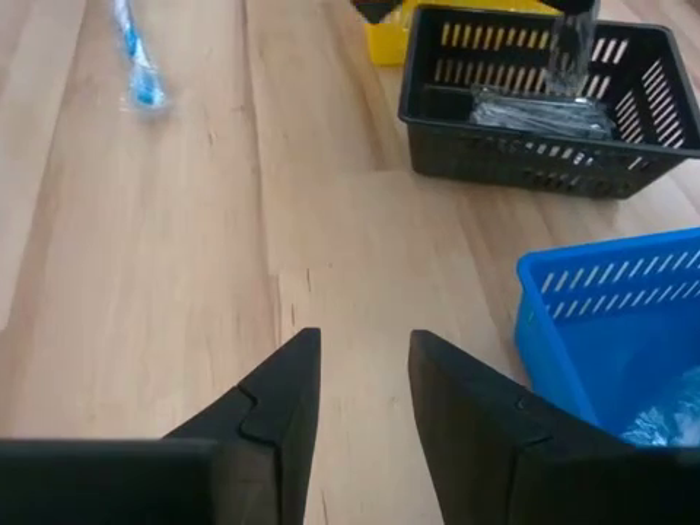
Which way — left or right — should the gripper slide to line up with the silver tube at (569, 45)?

right

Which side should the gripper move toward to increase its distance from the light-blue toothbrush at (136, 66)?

right

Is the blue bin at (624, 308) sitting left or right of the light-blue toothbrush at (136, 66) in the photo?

right

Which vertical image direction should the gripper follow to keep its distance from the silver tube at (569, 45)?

down

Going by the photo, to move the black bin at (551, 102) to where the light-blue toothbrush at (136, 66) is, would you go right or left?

left

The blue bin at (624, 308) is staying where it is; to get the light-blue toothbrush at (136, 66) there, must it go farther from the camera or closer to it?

closer

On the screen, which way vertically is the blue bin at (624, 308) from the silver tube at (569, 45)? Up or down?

down

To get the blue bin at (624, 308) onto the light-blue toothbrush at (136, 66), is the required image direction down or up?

up

